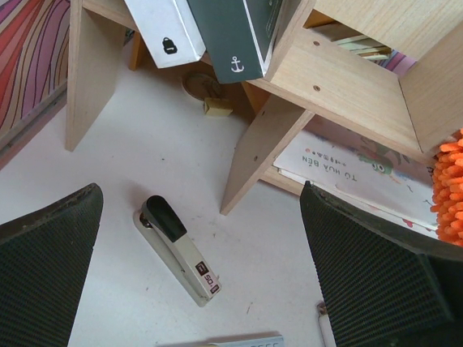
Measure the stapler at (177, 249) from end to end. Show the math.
Real size ≈ 14.2 cm
Opposite edges: (143, 203), (212, 297)
Size in pixels = √((212 - 143)² + (297 - 203)²) = 117 px
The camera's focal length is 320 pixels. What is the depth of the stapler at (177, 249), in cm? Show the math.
Distance from the camera = focal length × real size / size in pixels = 320 × 14.2 / 117 = 38.8 cm
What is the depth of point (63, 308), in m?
0.108
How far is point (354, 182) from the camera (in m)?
0.435
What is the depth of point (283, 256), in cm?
49.0
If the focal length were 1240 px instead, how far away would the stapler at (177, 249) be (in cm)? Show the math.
Distance from the camera = focal length × real size / size in pixels = 1240 × 14.2 / 117 = 150.5 cm
